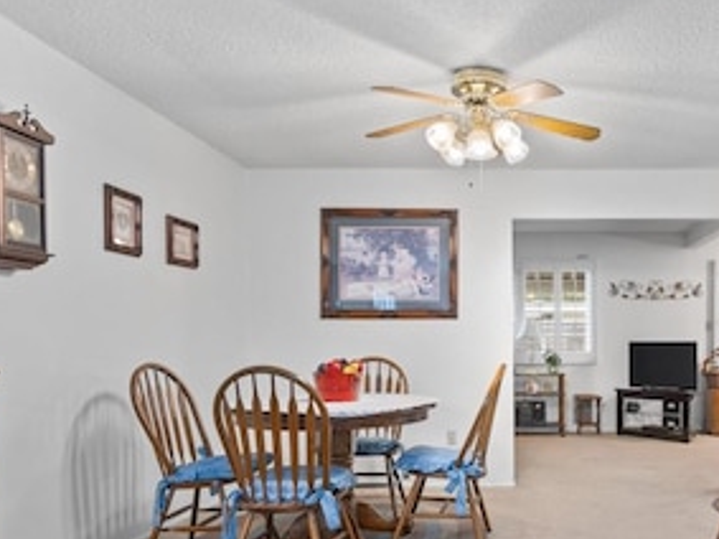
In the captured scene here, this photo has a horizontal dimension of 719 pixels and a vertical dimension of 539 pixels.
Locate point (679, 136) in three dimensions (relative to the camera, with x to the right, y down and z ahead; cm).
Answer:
(207, -88, 391)

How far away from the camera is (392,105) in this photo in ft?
12.4

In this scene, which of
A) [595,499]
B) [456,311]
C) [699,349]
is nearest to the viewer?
[595,499]

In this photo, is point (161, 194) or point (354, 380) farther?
point (161, 194)

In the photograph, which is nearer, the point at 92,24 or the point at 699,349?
the point at 92,24

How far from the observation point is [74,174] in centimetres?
364

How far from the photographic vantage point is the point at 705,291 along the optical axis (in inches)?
276

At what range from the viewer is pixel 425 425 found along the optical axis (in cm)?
494

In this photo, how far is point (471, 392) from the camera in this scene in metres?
4.87

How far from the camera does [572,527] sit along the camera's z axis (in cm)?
344

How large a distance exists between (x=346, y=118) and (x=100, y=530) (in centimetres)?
256

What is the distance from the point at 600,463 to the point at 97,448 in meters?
3.81

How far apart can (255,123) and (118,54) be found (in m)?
0.96

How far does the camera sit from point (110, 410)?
3.72m

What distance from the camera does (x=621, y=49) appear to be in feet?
9.19

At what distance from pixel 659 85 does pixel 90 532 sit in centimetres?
360

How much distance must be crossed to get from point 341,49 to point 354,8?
399 millimetres

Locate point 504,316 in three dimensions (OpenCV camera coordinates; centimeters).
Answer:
(113, 36, 485)

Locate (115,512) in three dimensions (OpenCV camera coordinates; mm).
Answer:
(-1199, 1285, 3675)

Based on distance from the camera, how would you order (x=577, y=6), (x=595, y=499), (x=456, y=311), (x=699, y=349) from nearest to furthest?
(x=577, y=6), (x=595, y=499), (x=456, y=311), (x=699, y=349)

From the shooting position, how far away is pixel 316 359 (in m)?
5.20

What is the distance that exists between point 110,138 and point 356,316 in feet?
6.63

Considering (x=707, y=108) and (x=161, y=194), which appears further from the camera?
(x=161, y=194)
